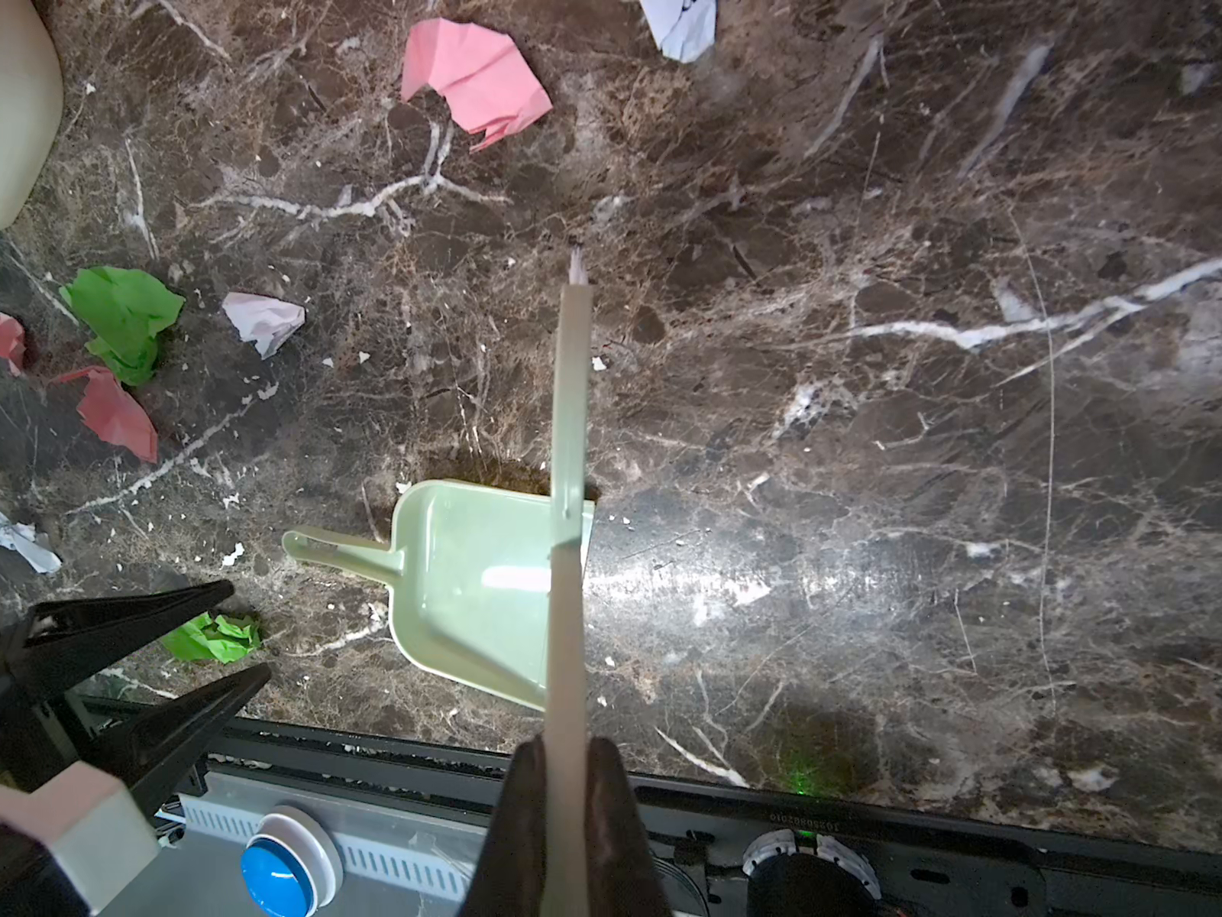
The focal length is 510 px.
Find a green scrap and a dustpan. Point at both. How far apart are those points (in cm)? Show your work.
Green scrap: at (124, 303), depth ≈ 35.4 cm
Dustpan: at (460, 568), depth ≈ 32.4 cm
Gap across the image ≈ 29.0 cm
Depth gap = 35.4 − 32.4 = 3.0 cm
Distance = √(gap across the image² + depth gap²) = √(29.0² + 3.0²) = 29.2 cm
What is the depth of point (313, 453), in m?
0.347
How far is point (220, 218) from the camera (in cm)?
32.9
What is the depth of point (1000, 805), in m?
0.241
